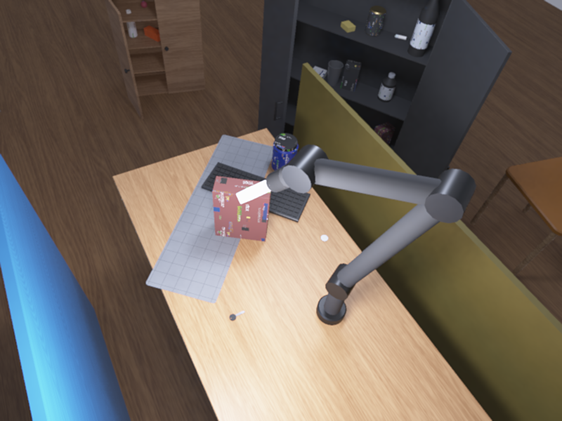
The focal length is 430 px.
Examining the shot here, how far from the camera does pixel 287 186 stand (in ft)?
2.842

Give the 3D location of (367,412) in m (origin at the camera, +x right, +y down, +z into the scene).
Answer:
(0.217, 0.510, 1.082)

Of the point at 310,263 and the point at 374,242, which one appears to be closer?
the point at 374,242

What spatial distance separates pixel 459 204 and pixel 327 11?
5.580 feet

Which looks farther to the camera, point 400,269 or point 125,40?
point 125,40

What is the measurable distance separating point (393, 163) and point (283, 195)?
1.267 feet

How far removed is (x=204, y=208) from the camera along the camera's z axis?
1435 millimetres

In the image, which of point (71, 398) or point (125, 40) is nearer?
point (71, 398)

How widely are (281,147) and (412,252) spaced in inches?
21.80

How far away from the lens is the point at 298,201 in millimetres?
1465

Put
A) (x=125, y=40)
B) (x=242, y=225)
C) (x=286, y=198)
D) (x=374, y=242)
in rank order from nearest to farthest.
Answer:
(x=374, y=242) < (x=242, y=225) < (x=286, y=198) < (x=125, y=40)

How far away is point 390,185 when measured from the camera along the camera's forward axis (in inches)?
29.03

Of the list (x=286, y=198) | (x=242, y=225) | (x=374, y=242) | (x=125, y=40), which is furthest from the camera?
(x=125, y=40)

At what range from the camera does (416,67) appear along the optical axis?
2073 millimetres

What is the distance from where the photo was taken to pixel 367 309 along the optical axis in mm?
1256

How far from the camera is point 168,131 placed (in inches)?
111.80

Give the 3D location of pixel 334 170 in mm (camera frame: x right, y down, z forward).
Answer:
(95, -72, 769)

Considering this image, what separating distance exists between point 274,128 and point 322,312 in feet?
4.286

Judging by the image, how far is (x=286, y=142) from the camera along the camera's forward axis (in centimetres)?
147.9

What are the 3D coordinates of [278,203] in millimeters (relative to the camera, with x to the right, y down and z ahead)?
(-8, -23, 1453)

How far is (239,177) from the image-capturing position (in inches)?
59.60

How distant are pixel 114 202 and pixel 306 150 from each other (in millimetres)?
1926

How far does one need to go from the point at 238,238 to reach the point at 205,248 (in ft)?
0.357
